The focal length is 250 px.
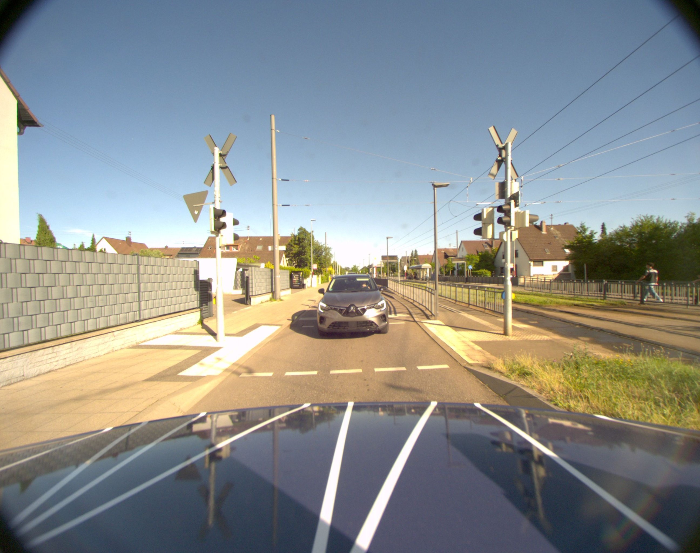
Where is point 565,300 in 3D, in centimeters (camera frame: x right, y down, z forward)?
(1118, 112, 1285)

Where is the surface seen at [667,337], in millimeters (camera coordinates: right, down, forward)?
(7546, 1387, 5863)

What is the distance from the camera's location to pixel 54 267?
152 inches

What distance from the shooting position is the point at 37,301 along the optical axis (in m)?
3.64

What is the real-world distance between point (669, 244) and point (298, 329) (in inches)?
1099

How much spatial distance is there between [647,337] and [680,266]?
21111 millimetres

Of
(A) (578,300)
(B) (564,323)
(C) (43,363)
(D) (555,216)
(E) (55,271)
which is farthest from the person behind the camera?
(D) (555,216)

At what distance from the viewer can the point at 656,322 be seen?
7490mm

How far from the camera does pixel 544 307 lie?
10508 mm

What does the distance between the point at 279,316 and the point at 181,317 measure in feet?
12.2

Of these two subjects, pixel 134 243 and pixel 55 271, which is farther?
pixel 134 243

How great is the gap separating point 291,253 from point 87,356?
39.9 metres

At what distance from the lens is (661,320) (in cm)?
780

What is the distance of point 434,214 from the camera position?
8255mm

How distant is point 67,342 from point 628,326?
42.7ft

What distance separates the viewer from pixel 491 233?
5.84 metres

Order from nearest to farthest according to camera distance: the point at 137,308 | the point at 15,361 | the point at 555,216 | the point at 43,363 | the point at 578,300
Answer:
1. the point at 15,361
2. the point at 43,363
3. the point at 137,308
4. the point at 578,300
5. the point at 555,216

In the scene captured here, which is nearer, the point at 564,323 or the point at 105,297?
the point at 105,297

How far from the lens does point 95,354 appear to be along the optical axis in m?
4.39

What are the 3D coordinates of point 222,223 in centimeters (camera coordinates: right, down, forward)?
(-300, -130, 572)

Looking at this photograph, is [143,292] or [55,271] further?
[143,292]

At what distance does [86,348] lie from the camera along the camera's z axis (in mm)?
4247

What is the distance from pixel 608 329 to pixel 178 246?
312 feet
